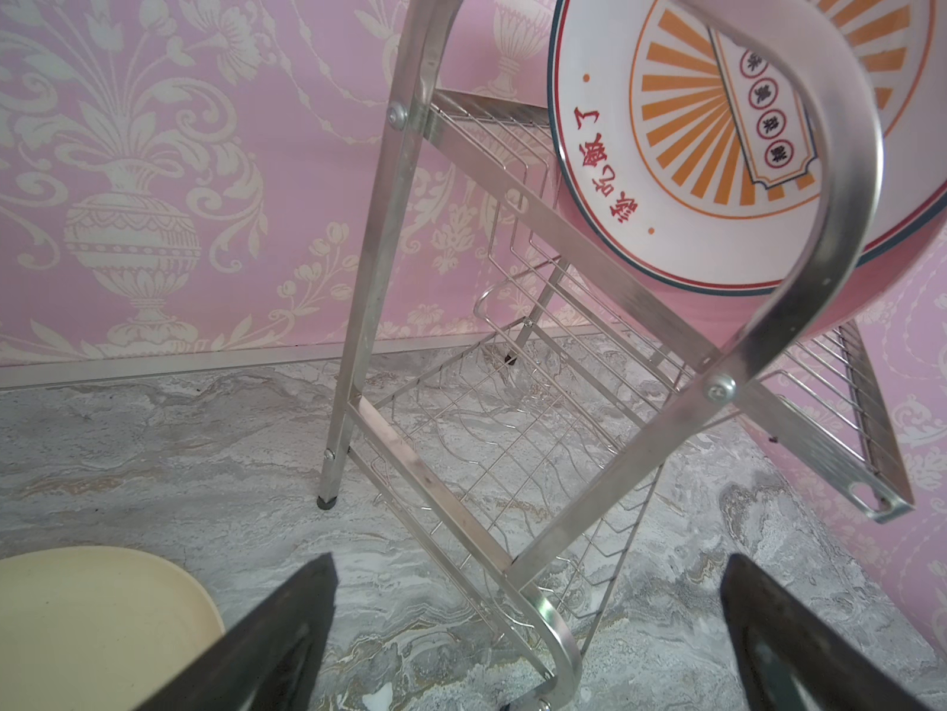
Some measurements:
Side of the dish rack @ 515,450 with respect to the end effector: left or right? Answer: left
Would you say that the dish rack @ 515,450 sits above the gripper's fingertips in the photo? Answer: yes
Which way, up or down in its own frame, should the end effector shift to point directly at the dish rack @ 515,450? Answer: down
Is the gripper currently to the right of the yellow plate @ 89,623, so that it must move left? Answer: yes
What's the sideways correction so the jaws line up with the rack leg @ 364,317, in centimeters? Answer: left: 9.1 cm
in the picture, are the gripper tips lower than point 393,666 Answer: no
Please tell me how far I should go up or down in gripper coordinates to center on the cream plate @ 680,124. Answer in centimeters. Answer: up: 9.3 cm
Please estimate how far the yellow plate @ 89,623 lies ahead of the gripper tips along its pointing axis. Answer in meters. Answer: 0.095 m
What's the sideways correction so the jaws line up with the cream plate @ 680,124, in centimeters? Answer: right: 8.9 cm
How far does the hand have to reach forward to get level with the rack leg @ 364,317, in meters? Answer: 0.152 m
